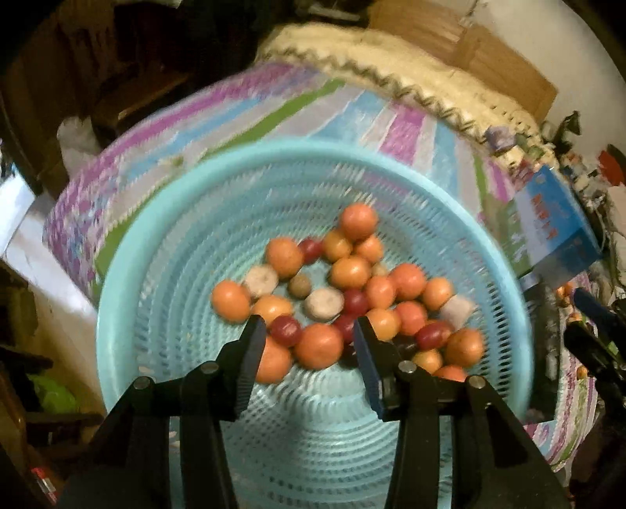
So how far away from us is the bedspread at 243,118 in this picture? Round it. Answer: 38 cm
Work out how far the round light-blue perforated basket at 164,274 is from the camera's viewpoint. Round it. Answer: 15 cm
Please determine whether pixel 337,69 is closer to the camera than pixel 335,434. Answer: no
Can you tell how far pixel 366,364 is from the camera? Round it. Answer: 9 cm
Is pixel 320,230 nearer the camera than pixel 194,174, or is it the reverse? Answer: pixel 194,174
camera to pixel 284,396 distance pls
Round it. Answer: 19 cm
How much distance lies between pixel 320,230 and pixel 337,69, point to point? Round it. Answer: 67 cm
